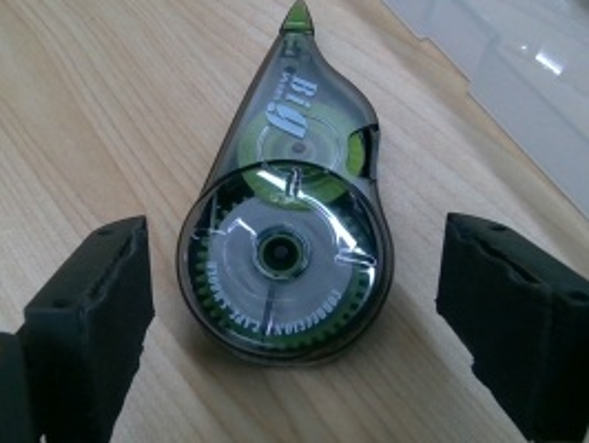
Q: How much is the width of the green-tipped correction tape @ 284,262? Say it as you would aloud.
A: forty-four millimetres
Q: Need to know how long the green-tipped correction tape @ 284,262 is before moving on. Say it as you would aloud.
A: seventy-one millimetres
